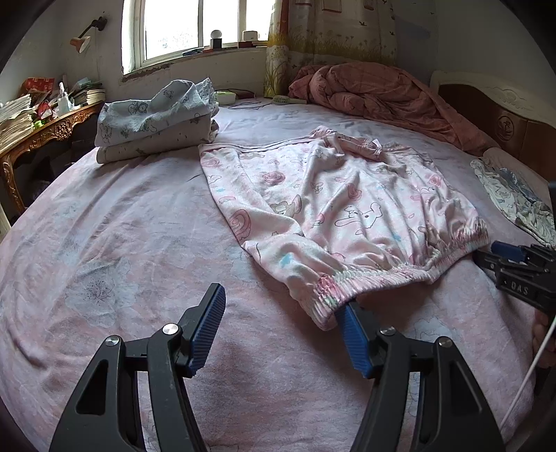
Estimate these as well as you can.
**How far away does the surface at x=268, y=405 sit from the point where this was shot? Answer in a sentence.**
The camera's distance to the surface at x=268, y=405 comes out to 86 millimeters.

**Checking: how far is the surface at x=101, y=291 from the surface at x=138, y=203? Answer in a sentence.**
The straight-line distance between the surface at x=101, y=291 and the surface at x=138, y=203 is 139 millimeters.

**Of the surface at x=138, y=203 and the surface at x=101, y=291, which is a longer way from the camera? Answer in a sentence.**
Of the surface at x=138, y=203 and the surface at x=101, y=291, the one farther from the camera is the surface at x=138, y=203.

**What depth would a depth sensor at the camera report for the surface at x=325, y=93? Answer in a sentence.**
The camera is separated from the surface at x=325, y=93 by 782 millimeters.

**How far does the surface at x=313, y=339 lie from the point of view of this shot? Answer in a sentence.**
Relative to the camera, the surface at x=313, y=339 sits at a depth of 118 millimeters.

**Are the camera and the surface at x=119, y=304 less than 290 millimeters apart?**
yes

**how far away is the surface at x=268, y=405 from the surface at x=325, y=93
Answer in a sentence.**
distance from the surface at x=325, y=93 to the surface at x=268, y=405 is roughly 1013 millimeters

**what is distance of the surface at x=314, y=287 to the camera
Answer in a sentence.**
The surface at x=314, y=287 is at a depth of 120 millimeters.

